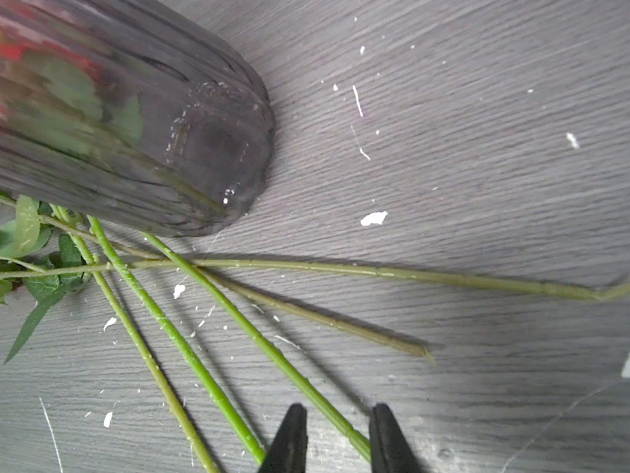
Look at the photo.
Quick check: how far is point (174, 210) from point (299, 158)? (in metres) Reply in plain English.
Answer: The distance is about 0.07m.
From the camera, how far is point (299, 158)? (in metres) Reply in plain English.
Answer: About 0.18m.
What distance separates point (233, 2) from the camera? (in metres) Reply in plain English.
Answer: It's roughly 0.22m from the lens.
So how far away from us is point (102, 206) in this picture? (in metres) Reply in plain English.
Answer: I'd say 0.15m.
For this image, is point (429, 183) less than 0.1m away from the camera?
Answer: No
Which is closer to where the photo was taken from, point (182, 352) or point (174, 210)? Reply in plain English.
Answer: Point (174, 210) is closest.
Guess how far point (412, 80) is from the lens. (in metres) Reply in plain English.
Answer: Depth: 0.15m.
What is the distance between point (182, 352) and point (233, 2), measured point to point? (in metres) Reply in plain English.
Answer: 0.21m
